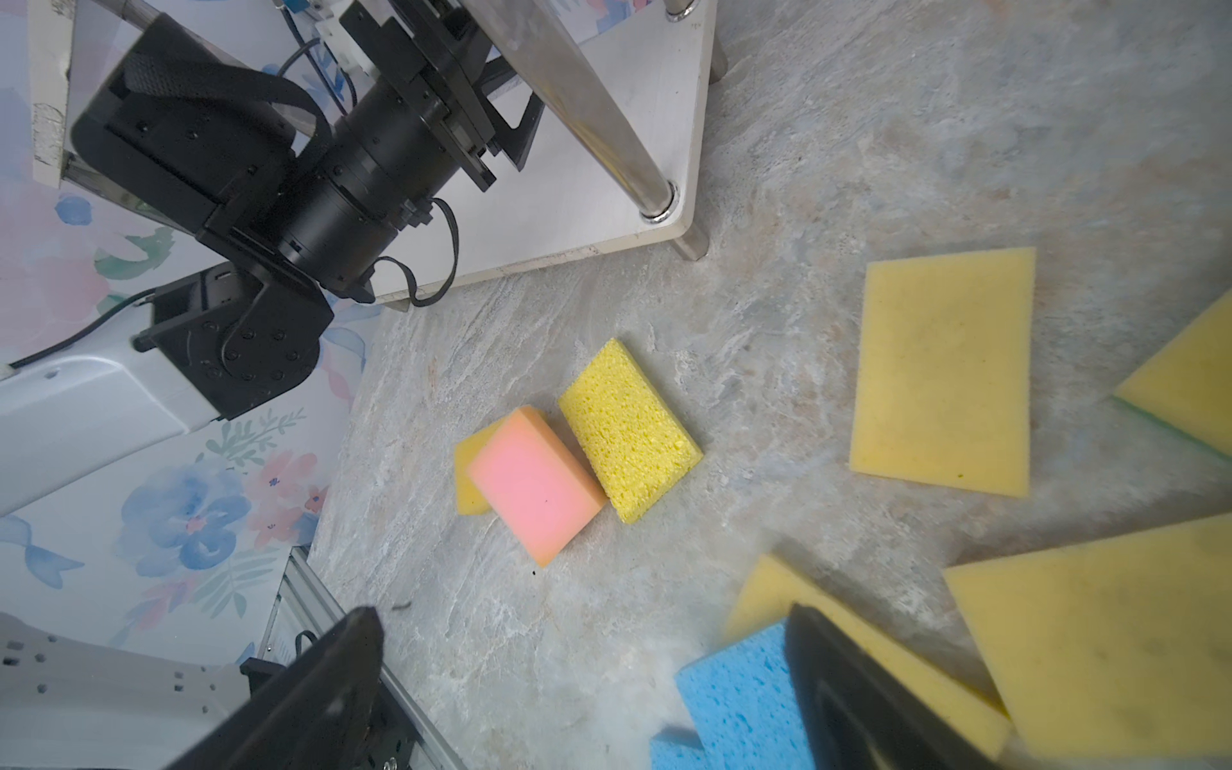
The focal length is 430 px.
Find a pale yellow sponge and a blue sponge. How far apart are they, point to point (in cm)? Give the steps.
Pale yellow sponge: pixel (639, 447), depth: about 32.8 cm
Blue sponge: pixel (738, 693), depth: about 23.2 cm
Offset across the image: about 11.9 cm
Depth offset = 32.8 - 23.2 = 9.6 cm
Total distance = sqrt(offset across the image^2 + depth offset^2) = sqrt(11.9^2 + 9.6^2) = 15.3 cm
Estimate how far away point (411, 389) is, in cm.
58.0
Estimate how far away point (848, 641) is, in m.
0.075
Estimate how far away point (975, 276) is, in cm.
22.2
